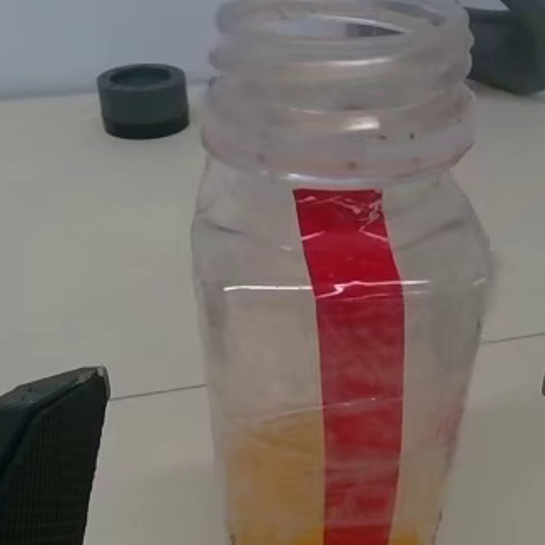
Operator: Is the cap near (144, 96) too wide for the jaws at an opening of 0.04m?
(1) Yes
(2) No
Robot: 1
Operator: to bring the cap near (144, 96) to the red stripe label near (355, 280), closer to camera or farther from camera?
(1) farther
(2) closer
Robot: 2
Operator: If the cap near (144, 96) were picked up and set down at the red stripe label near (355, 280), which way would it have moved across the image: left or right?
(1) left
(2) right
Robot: 2
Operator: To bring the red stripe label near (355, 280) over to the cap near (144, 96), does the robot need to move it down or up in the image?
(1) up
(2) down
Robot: 1
